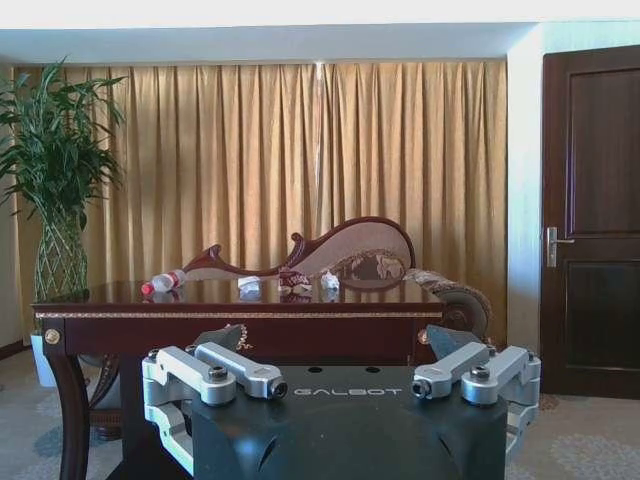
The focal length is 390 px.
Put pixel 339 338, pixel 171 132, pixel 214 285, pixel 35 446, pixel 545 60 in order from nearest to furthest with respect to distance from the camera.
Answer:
pixel 339 338
pixel 214 285
pixel 35 446
pixel 545 60
pixel 171 132

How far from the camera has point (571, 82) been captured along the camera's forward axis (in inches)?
88.74

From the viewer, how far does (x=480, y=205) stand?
3.258 metres

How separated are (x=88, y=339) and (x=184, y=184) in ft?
7.547

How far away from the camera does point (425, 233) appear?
3267 millimetres

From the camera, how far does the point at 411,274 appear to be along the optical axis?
7.852 ft

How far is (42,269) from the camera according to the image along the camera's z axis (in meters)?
2.543

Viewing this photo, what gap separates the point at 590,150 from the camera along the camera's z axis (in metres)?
2.249

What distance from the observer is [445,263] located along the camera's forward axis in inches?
128.93

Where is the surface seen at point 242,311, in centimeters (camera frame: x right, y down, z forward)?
(-20.9, 19.7, 111.5)

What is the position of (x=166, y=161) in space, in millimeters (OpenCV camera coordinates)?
(-1243, -676, 3247)

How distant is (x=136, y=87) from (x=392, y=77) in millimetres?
2125

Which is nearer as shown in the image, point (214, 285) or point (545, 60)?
point (214, 285)

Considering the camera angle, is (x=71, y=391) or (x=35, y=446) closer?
(x=71, y=391)

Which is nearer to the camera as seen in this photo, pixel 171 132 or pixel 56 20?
pixel 56 20

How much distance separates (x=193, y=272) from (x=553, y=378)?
2344 millimetres

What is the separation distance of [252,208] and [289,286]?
2.031 meters

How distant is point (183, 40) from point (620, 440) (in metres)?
3.329

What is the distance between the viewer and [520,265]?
265.8 cm

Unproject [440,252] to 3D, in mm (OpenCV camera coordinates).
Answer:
(1044, 83, 3274)

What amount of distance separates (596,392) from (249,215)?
262.2 centimetres

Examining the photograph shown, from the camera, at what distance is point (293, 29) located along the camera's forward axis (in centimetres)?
246.4

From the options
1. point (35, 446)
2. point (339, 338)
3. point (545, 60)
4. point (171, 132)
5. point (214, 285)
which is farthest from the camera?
point (171, 132)
